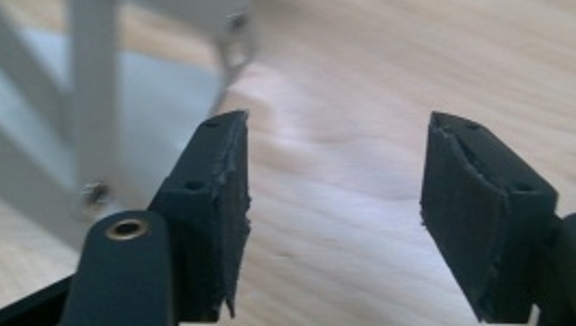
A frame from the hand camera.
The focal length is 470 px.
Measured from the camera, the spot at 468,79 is 18.3cm away.
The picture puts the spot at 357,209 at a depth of 16.1cm.
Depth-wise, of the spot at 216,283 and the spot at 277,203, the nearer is the spot at 216,283.
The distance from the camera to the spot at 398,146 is 17.1cm.
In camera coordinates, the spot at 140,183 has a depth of 17.2cm.
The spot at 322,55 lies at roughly 19.4cm from the camera.
